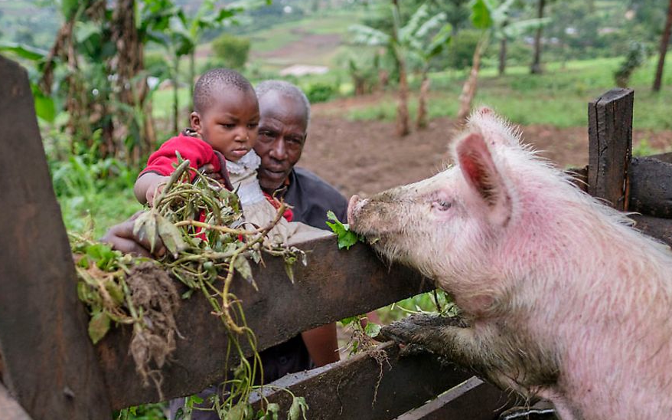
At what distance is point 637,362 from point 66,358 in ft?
5.42

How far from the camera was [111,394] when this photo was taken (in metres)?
1.44

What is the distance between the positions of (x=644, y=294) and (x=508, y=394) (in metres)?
1.16

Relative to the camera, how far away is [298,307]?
69.7 inches

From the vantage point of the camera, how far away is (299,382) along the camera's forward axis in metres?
2.00

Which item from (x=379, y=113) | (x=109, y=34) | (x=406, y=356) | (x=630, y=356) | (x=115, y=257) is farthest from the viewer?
(x=379, y=113)

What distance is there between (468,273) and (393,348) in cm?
49

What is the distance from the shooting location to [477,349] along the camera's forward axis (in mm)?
2091

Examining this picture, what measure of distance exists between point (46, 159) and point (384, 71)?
21.1 metres

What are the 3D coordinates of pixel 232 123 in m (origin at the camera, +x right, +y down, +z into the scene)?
(-0.45, -0.37, 2.52)

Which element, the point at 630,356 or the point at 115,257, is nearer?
the point at 115,257

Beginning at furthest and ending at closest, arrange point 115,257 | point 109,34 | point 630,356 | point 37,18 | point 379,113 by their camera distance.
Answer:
1. point 37,18
2. point 379,113
3. point 109,34
4. point 630,356
5. point 115,257

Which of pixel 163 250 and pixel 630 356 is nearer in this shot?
pixel 163 250

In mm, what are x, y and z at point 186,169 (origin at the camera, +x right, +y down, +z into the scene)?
(-424, -114, 1659)

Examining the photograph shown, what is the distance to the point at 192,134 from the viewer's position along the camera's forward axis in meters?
2.54

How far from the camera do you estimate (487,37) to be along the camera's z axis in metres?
12.2

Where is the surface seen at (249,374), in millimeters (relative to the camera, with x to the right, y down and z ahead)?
(-244, 465, 1652)

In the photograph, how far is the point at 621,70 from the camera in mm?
18437

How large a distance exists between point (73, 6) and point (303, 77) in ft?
86.0

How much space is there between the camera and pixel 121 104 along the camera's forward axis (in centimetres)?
854

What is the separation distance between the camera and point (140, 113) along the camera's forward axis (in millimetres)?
8828

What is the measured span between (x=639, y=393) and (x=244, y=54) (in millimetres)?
32959

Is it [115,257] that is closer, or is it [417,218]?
[115,257]
